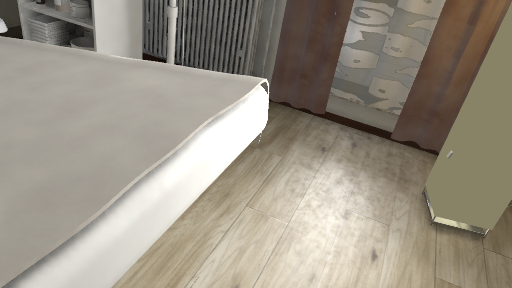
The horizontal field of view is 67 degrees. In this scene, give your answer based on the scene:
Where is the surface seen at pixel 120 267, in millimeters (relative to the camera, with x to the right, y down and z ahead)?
(-120, 109, 344)

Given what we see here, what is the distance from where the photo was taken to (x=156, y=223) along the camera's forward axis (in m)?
0.384

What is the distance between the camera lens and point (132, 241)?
0.353m

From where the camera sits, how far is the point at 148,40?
2642 mm

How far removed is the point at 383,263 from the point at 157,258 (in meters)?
0.823

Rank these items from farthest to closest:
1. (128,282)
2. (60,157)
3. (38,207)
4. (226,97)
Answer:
(128,282), (226,97), (60,157), (38,207)

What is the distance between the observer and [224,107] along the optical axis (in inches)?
19.88

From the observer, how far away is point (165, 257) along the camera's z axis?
132.2 centimetres

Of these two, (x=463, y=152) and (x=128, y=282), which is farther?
(x=463, y=152)

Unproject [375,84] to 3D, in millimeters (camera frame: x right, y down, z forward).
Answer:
(664, -330, 2161)

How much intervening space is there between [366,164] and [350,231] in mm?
560

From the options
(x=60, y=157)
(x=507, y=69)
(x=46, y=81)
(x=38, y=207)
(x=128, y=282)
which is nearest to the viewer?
(x=38, y=207)

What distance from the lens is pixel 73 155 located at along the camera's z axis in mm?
391

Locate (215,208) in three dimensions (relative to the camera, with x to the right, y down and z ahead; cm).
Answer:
(-16.3, 26.0, 157.0)

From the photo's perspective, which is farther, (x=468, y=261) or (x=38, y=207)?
(x=468, y=261)

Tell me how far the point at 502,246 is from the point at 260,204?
1038 millimetres

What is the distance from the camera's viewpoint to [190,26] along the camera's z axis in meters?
2.387

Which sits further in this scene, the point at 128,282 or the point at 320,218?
the point at 320,218

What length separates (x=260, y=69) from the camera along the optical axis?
2.466m

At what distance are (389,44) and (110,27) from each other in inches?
56.88

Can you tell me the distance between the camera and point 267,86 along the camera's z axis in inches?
24.63

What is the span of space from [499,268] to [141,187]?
1.638 meters

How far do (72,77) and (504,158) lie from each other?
150.6 centimetres
